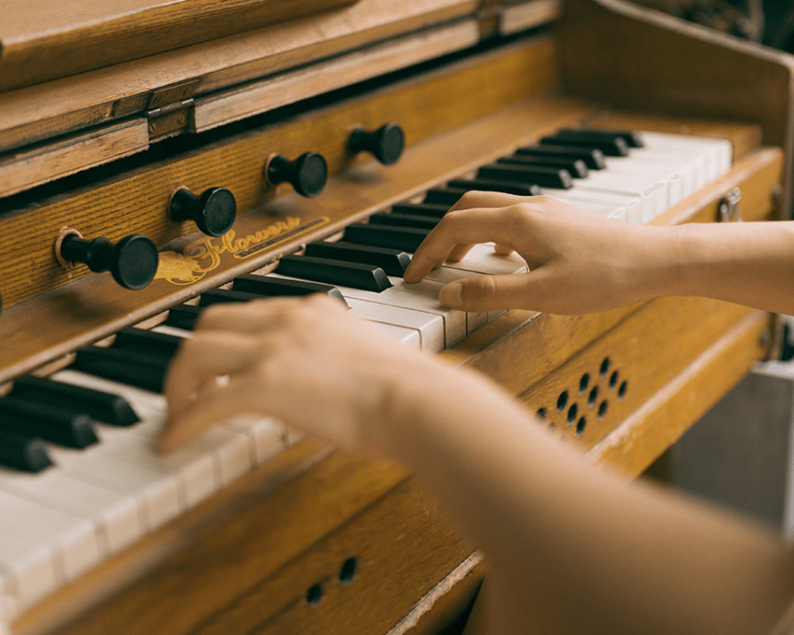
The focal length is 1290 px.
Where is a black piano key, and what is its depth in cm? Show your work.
Location: (75, 398)
Edge pixels: (13, 382), (137, 415)
Span in the image = sqrt((137 - 13)^2 + (415 - 382)^2) = 128 px
True span ≈ 7.2 cm
Depth = focal length * true span / span in the image = 1290 * 7.2 / 128 = 72.6 cm
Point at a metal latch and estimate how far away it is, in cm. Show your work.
Location: (170, 109)
Edge pixels: (150, 139), (193, 80)
Span in the image = sqrt((193 - 150)^2 + (139 - 80)^2) = 73 px
True span ≈ 5.1 cm
Depth = focal length * true span / span in the image = 1290 * 5.1 / 73 = 90.1 cm
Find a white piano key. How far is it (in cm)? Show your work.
Location: (418, 303)
Edge pixels: (336, 288), (465, 322)
Span in the image = sqrt((465 - 336)^2 + (322 - 288)^2) = 133 px
True span ≈ 8.8 cm
Depth = focal length * true span / span in the image = 1290 * 8.8 / 133 = 85.4 cm
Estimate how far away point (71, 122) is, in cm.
82.6
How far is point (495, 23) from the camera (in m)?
1.219
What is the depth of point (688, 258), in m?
0.871
